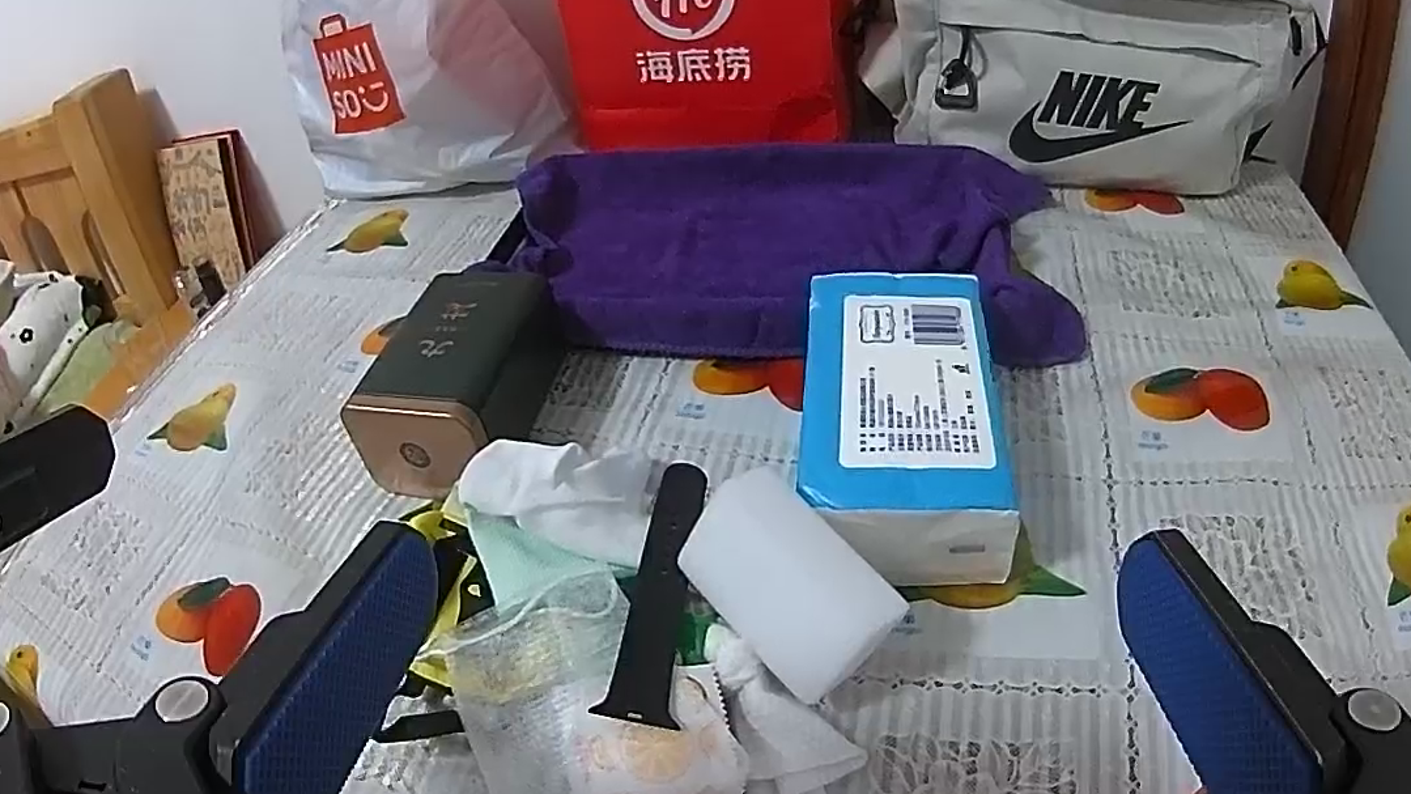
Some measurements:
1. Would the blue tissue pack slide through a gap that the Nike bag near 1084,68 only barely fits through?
yes
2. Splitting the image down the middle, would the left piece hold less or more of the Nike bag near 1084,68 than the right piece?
less
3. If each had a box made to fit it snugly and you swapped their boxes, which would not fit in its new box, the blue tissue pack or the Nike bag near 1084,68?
the Nike bag
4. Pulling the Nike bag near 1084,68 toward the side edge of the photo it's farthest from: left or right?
left
